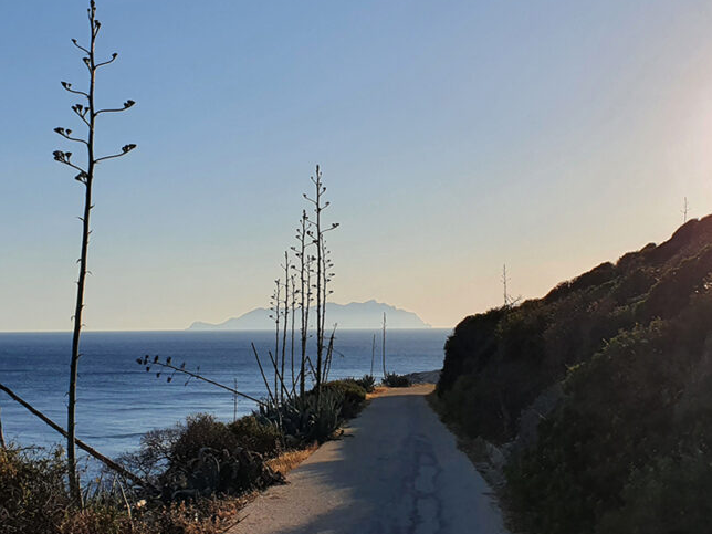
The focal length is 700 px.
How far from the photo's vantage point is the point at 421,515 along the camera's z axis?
33.7ft

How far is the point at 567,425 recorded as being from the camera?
9.17 m

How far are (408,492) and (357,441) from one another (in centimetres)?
712

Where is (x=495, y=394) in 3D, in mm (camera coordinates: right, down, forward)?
(3878, 3522, 19129)

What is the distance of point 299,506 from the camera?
10938 mm

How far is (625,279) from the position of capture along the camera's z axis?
62.4ft

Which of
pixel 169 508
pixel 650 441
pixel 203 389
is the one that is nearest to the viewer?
pixel 650 441

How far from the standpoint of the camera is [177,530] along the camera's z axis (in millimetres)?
9174

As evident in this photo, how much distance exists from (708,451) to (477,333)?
2549cm

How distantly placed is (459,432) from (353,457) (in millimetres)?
5460

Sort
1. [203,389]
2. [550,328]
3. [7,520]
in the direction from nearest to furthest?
[7,520]
[550,328]
[203,389]

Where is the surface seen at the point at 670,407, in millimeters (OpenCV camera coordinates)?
(3687, 1645, 7978)

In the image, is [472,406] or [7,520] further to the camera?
[472,406]

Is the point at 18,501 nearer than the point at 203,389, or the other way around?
the point at 18,501

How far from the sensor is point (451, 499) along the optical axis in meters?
11.5

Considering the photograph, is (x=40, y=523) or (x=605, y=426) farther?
(x=605, y=426)

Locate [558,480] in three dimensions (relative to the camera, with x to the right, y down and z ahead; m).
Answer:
(2.51, 2.64, 8.47)

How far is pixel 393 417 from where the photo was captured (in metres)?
25.4

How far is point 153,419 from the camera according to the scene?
151 feet

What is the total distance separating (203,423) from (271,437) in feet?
12.0

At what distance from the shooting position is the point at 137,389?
72864 millimetres

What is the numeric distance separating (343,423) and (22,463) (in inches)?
659

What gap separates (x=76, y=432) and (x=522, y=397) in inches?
1109
